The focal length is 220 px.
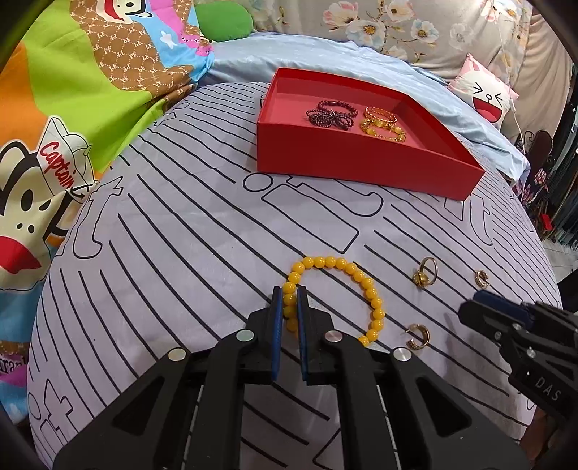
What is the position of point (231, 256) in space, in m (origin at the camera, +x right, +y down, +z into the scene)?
(-0.038, 0.014, 0.140)

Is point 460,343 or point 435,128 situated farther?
point 435,128

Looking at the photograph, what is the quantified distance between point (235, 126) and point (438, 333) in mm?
290

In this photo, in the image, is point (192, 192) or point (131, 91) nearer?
point (192, 192)

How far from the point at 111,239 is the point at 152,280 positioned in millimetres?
58

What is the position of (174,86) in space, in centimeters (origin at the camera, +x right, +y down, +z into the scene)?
(-21.0, -27.4, 30.1)

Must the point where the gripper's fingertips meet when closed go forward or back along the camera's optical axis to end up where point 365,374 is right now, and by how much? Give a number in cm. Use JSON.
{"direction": "back", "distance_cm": 7.3}

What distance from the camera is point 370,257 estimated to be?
0.497 ft

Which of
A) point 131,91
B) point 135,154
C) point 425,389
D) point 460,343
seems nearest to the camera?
point 425,389

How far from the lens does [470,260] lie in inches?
6.25

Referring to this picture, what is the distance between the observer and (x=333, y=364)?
68 mm

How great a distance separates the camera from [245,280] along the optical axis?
133 mm

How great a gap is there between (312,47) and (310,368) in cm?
95.7

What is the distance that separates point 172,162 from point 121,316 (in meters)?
0.15

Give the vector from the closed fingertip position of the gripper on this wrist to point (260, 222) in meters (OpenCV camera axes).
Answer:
(-0.021, -0.044, 0.028)

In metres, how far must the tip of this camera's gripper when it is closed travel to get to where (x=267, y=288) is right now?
0.01

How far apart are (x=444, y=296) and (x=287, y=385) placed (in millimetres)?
131

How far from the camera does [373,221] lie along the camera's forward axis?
0.562 feet

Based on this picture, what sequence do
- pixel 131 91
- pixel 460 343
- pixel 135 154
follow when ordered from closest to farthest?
pixel 460 343
pixel 135 154
pixel 131 91

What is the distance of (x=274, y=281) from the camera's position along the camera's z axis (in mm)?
135

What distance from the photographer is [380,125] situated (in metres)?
0.28

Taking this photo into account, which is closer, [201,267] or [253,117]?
[201,267]

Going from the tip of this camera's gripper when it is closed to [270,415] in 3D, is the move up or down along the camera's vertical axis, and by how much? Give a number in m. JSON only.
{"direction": "down", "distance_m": 0.059}

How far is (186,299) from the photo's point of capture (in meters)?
0.12

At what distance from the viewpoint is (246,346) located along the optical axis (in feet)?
0.24

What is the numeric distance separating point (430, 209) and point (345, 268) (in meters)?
0.12

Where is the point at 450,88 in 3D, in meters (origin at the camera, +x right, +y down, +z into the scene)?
(0.872, -0.796, 0.761)
